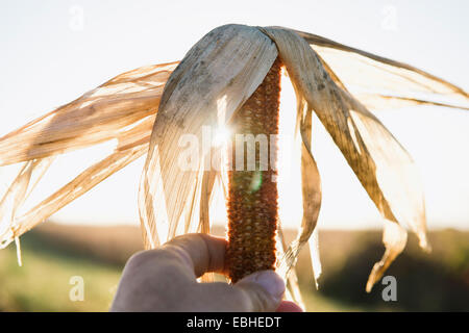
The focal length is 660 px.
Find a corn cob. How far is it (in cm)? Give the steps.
Pixel: (254, 184)
Endpoints: (246, 274), (277, 57)
Apparent span = √((277 − 246)² + (274 − 57)²) = 219 px
Real span ≈ 13.4 cm
Distance from the camera = focal length × real span / apparent span = 660 × 13.4 / 219 = 40.4 cm
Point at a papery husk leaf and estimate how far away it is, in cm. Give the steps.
Pixel: (358, 136)
Endpoints: (272, 28), (426, 247)
Apparent span = √((426 − 272)² + (247 − 28)²) = 268 px
Real span ≈ 16.8 cm
Distance from the camera = focal length × real span / apparent span = 660 × 16.8 / 268 = 41.4 cm
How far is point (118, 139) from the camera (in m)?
0.484
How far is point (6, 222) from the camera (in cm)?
50.1
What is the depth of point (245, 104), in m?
0.411
